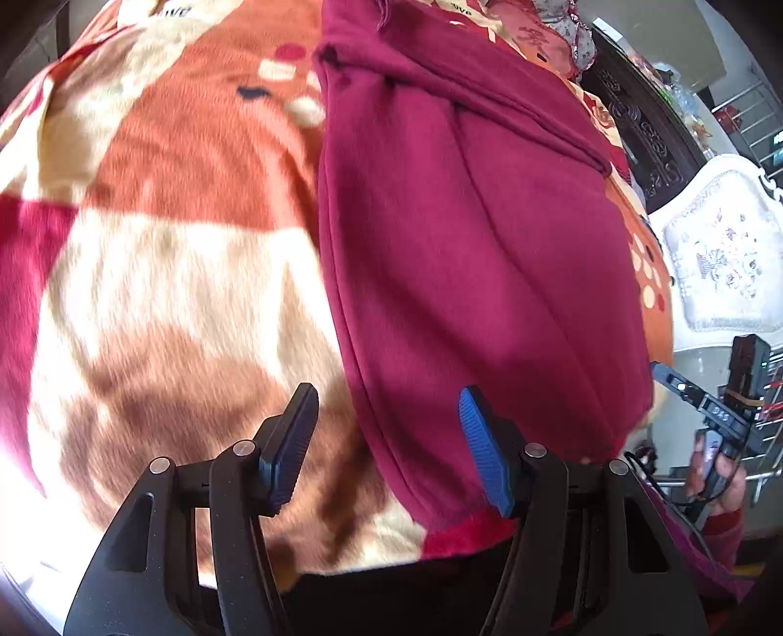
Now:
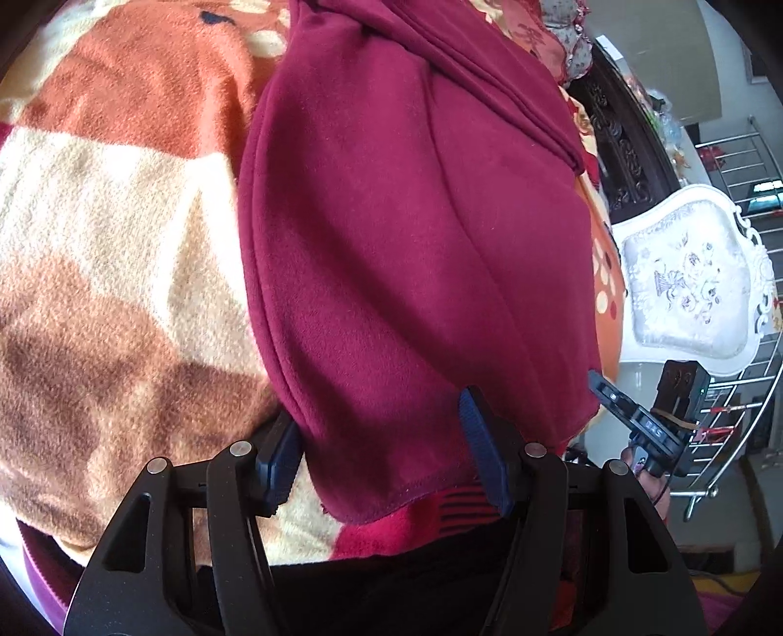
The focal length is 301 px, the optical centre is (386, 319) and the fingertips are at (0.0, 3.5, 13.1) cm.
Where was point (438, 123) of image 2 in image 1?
[473, 163]
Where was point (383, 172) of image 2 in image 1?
[436, 224]
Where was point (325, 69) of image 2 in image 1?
[367, 132]
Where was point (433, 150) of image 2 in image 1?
[474, 192]
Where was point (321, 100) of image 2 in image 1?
[371, 165]
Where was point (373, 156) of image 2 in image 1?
[425, 210]
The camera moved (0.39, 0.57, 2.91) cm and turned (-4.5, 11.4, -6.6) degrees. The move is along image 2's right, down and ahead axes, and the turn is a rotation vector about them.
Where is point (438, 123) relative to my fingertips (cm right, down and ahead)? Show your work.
Same point in image 1: (473, 163)
Lens distortion: too large to triangulate
Depth by eye ≈ 17.0 cm
Right of the camera ≈ 3.5 cm
Down from the camera ≈ -13.3 cm
From the fingertips = (right, down, depth) - fingertips = (3.5, -13.3, 17.0) - (0.0, 3.5, 13.1) = (3.5, -16.8, 3.9) cm
Between the fingers? no
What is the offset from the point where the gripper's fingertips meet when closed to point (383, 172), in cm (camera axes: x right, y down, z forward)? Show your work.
Same point in image 1: (436, 224)
Lens distortion: too large to triangulate
Depth by eye ≈ 13.8 cm
Right of the camera ≈ -0.2 cm
Down from the camera ≈ -7.3 cm
From the fingertips = (right, down, depth) - fingertips = (-0.2, -7.3, 13.8) - (0.0, 3.5, 13.1) = (-0.2, -10.8, 0.7) cm
Between the fingers? no
